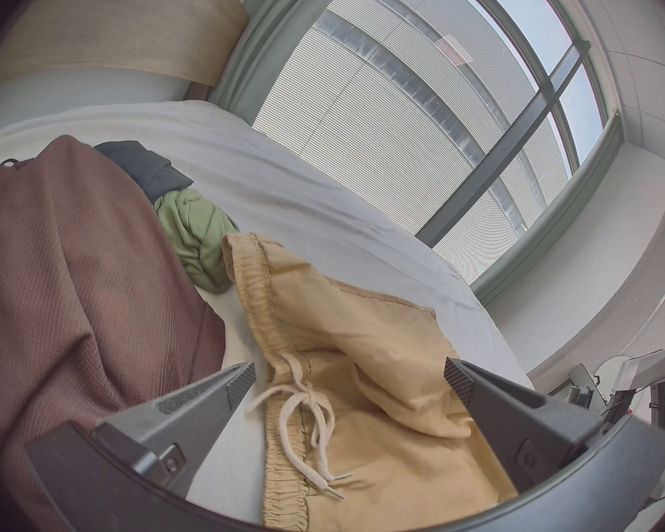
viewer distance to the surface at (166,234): 16.3 centimetres
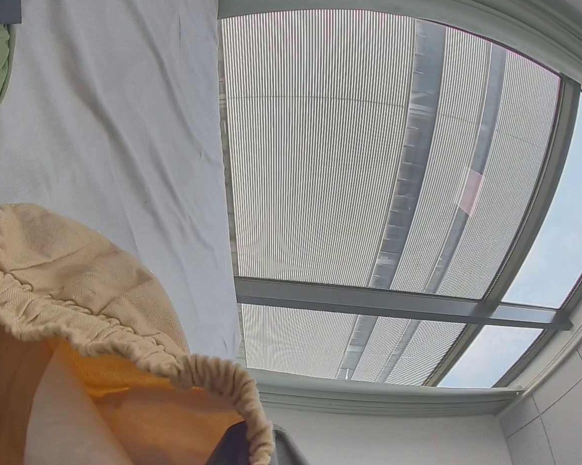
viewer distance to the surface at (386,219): 130.3 centimetres
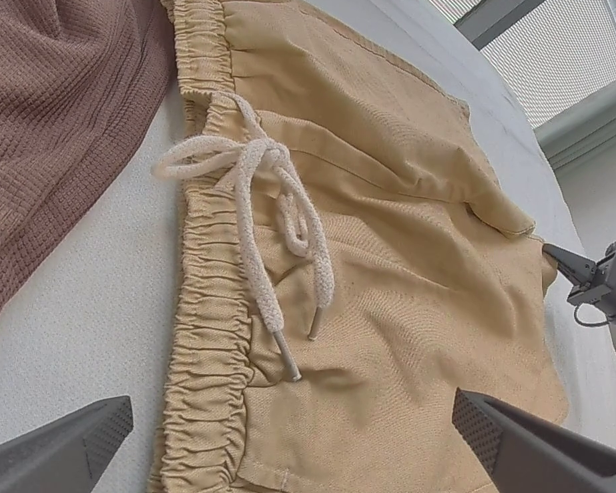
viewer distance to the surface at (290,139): 17.6 centimetres
